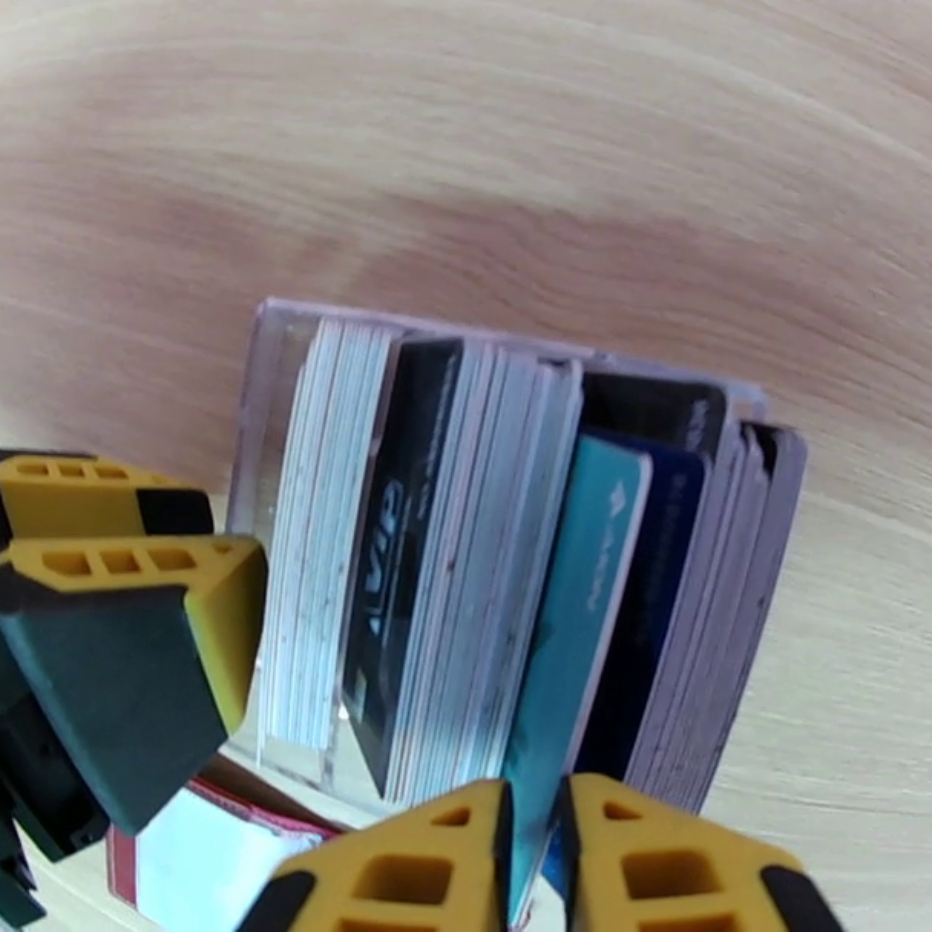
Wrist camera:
Operator: In a Ken Burns effect going from the black VIP card @ x=394, y=526 to the teal credit card @ x=612, y=477, does the view drift left or right? Return JSON.
Robot: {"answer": "right"}
Operator: If someone looks at a mirrored copy of this photo, which side, left or right, should they search for the teal credit card @ x=612, y=477? Return JSON.
Robot: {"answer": "left"}
